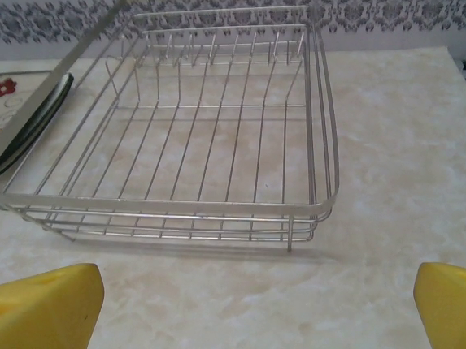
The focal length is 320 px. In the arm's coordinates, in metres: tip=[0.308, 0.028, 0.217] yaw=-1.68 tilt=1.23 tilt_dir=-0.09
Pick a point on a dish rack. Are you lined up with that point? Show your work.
Dish rack: pixel (200, 119)
Where the gripper would land if lowered vertically: below the image
Offset right in the image ≈ -0.096 m
Offset up in the image ≈ 0.327 m
Image right, in the arm's axes = (cos(yaw), sin(yaw)) = (cos(-1.68), sin(-1.68)) = (-0.109, -0.994)
Image up, in the arm's axes = (-sin(yaw), cos(yaw)) = (0.994, -0.109)
Move = offset right × image right + offset up × image up = -0.096 × (-0.109, -0.994) + 0.327 × (0.994, -0.109) = (0.336, 0.060) m
Goal = tip + move = (0.308, 0.028) + (0.336, 0.060) = (0.644, 0.088) m
Distance to move = √(0.336² + 0.060²) = 0.341 m
Lined up (within 0.02 m)? 0.341 ≥ 0.02, so no
